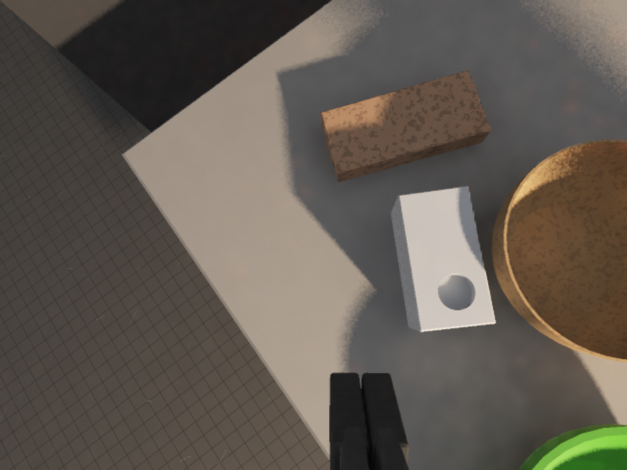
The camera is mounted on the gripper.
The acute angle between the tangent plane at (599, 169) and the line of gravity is 20 deg.
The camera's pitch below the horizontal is 78 deg.
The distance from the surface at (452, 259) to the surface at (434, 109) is 0.083 meters.
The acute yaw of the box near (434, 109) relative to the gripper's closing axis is 15 deg.
